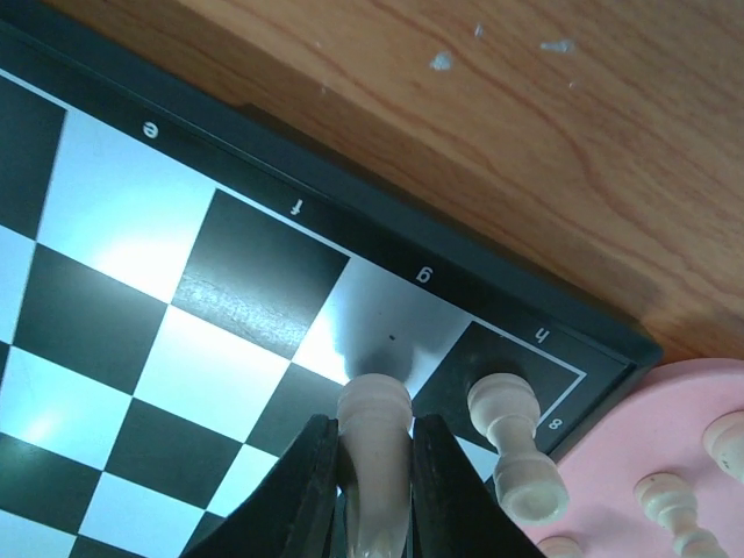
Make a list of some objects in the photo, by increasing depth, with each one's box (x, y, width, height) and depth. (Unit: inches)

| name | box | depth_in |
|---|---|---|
| black and white chessboard | [0, 27, 657, 531] | 4.2 |
| pink plate | [524, 359, 220, 199] | 5.2 |

